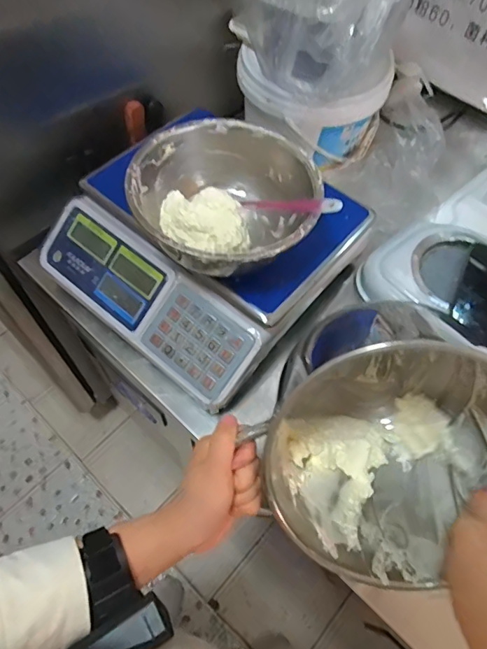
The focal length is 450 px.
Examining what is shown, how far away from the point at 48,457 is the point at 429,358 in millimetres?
1105

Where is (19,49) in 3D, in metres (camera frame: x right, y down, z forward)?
(-0.367, -0.452, 0.745)

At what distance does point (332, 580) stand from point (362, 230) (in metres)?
0.956

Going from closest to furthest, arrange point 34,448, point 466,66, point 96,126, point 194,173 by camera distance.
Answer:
point 194,173 → point 96,126 → point 466,66 → point 34,448

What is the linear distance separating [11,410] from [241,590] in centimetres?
79.9

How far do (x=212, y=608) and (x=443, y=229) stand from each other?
40.46 inches

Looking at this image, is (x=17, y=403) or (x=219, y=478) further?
(x=17, y=403)

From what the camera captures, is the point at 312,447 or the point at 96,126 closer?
the point at 312,447

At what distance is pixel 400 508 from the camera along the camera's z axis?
48.2cm

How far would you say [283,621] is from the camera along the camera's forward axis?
1.115 metres

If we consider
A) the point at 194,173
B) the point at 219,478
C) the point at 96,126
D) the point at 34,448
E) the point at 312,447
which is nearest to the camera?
the point at 219,478

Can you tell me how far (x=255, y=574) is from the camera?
1.158m

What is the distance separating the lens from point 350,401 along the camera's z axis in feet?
1.835

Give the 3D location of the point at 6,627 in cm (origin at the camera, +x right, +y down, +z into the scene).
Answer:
(-15.9, 20.4, 30.5)

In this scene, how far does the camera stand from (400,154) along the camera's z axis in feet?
2.501

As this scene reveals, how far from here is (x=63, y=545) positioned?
0.359m

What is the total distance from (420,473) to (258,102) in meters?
0.553

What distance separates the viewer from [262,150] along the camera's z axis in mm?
564

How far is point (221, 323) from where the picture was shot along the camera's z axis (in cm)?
53.1

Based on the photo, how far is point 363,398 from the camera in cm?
55.8

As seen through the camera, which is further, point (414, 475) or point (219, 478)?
point (414, 475)

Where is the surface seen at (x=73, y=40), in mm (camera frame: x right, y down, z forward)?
(-304, -508, 810)

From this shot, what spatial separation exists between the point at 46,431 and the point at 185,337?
3.050 ft
